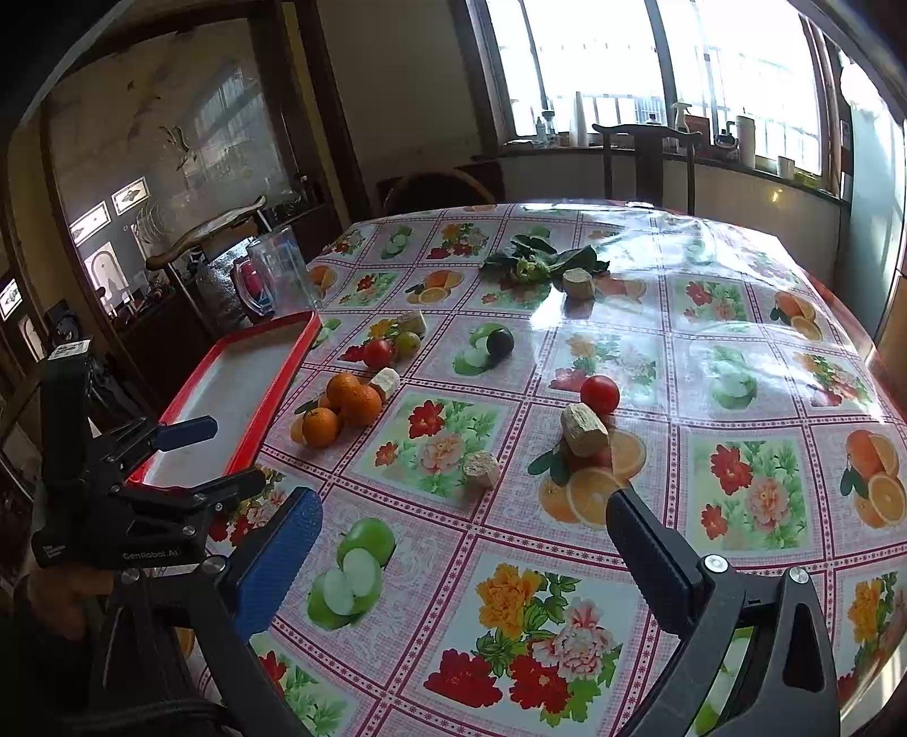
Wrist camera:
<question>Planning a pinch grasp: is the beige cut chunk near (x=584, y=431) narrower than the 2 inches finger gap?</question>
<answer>yes</answer>
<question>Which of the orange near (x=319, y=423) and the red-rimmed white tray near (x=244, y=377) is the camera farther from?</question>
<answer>the red-rimmed white tray</answer>
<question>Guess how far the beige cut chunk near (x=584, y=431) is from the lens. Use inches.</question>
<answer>about 8.7 inches</answer>
